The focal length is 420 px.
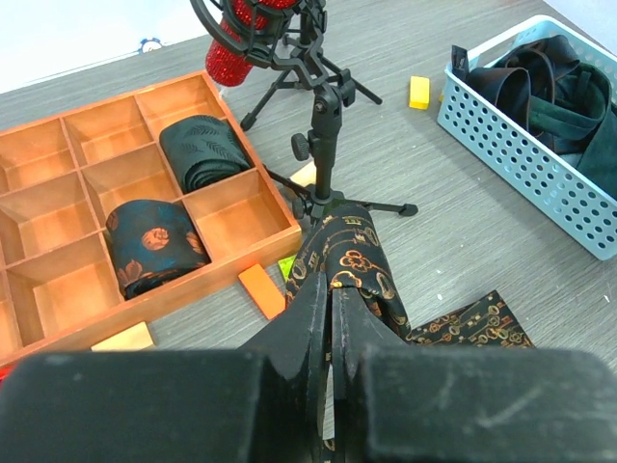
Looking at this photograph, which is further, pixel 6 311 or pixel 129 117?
pixel 129 117

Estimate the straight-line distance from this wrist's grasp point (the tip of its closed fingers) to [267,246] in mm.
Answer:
264

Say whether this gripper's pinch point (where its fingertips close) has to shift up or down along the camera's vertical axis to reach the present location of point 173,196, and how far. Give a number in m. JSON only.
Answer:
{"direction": "up", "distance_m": 0.059}

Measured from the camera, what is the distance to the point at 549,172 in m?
0.44

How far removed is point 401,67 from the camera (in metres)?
0.61

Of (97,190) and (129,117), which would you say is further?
(129,117)

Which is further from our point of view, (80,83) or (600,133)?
(80,83)

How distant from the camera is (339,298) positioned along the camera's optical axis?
0.380 feet

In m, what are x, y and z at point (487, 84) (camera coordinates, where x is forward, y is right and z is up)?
(0.471, 0.208, 0.171)

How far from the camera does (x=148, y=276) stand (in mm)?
361

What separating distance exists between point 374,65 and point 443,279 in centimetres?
34.7

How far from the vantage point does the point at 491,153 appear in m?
0.50

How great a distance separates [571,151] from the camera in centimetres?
49.4

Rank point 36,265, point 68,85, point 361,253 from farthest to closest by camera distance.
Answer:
1. point 68,85
2. point 36,265
3. point 361,253

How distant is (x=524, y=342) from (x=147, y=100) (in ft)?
1.63

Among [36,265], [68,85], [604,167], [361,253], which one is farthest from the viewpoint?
[68,85]

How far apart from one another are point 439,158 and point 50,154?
18.63 inches

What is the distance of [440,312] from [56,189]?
0.42 meters

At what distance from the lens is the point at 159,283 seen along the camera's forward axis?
1.256 feet

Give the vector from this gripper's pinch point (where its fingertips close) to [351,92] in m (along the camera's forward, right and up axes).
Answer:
(0.166, 0.027, 0.124)

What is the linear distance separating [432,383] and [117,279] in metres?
0.40

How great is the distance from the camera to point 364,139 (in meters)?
0.54

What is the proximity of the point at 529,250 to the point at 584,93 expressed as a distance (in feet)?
0.78

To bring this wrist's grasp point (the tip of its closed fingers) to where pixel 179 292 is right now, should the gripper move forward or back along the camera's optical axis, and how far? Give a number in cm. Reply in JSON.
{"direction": "forward", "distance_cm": 24.5}

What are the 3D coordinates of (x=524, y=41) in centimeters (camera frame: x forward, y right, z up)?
(55.1, 29.7, 26.0)

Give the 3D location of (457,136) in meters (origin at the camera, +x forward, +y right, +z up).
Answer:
(0.534, 0.196, 0.124)

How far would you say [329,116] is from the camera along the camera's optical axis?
310mm
